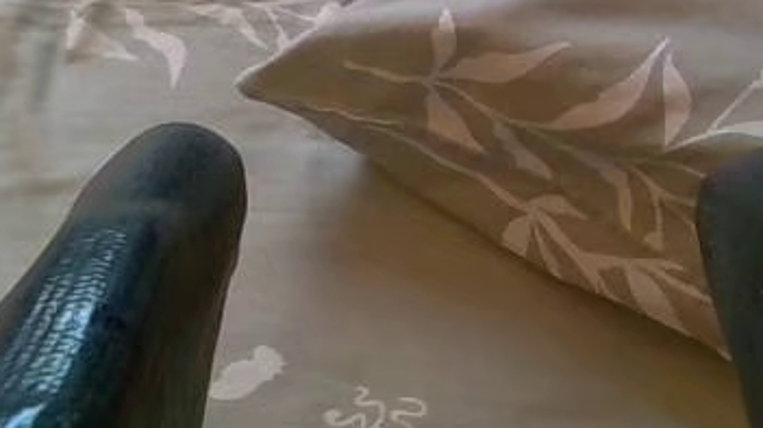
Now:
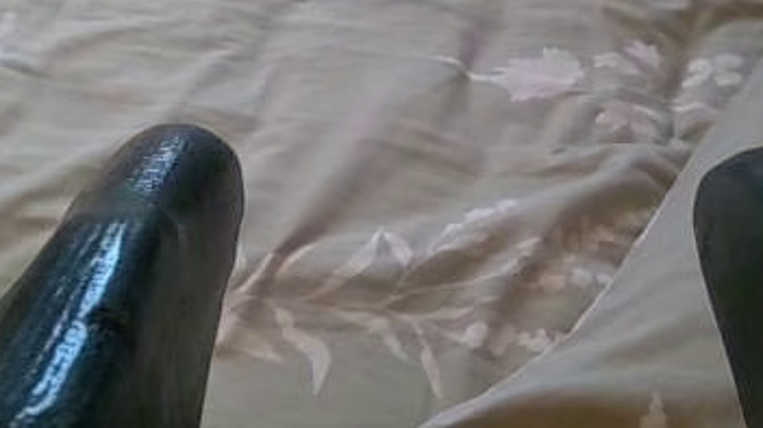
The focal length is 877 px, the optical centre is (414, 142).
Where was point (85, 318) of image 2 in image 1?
on the gripper
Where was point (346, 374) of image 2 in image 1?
[203, 65]
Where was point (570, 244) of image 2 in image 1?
out of view
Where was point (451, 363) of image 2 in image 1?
hidden
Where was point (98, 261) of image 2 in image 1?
on the gripper
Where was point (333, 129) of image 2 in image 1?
out of view
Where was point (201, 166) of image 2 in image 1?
on the gripper
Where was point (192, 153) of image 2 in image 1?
on the gripper
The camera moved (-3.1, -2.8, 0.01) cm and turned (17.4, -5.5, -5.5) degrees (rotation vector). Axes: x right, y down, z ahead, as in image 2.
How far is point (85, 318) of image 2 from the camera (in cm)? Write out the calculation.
In image 1: it moves with the camera, so can't triangulate
Depth ≈ 6.5 cm
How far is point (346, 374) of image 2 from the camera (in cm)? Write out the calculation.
In image 1: (203, 65)
Lens distortion: small
With the camera's turn undone = (203, 65) rotated by (-17.4, 5.5, 5.5) degrees = (283, 317)
Shift in x = 283 − 346 = -63 px
Pixels from centre = 283 − 414 = -131 px
Depth = (focal length × move right − pixels from centre × move ahead) / shift = (877 × (-3.1) − (-131) × 0.01) / (-63) = (-2718.7 − (-1.31)) / (-63) = -2717.39 / (-63) = 43.1 cm
